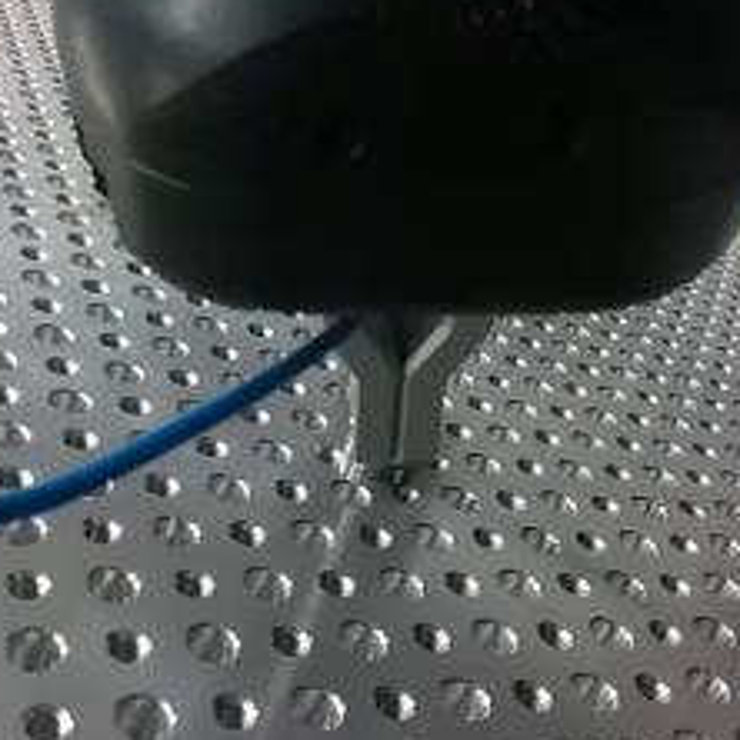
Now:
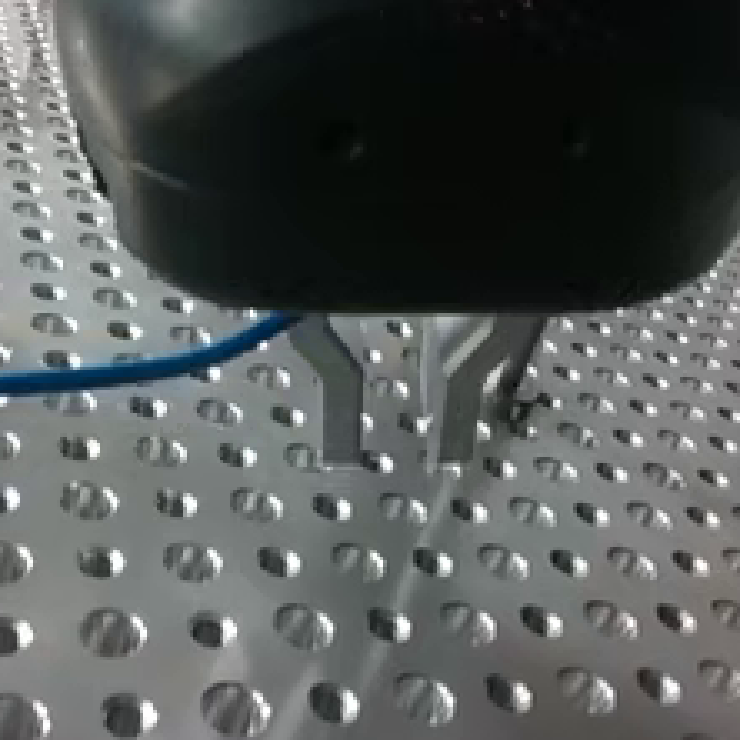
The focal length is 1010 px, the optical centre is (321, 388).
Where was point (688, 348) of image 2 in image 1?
[597, 380]
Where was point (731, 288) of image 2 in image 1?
[647, 321]
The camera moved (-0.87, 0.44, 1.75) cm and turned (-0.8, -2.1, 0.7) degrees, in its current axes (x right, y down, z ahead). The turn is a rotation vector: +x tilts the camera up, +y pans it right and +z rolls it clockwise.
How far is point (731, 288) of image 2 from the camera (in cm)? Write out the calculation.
Match in image 1: (647, 321)
Lens distortion: small
Corrected for the turn = (647, 321) rotated by (0.8, 2.1, -0.7) degrees = (688, 302)
Shift in x = 688 − 731 = -43 px
Pixels from centre = 688 − 321 = 367 px
Depth = (focal length × move right − pixels from centre × move ahead) ÷ shift = (1010 × (-0.87) − 367 × 1.75) ÷ (-43) = (-878.7 − 642.25) ÷ (-43) = -1520.95 ÷ (-43) = 35.4 cm
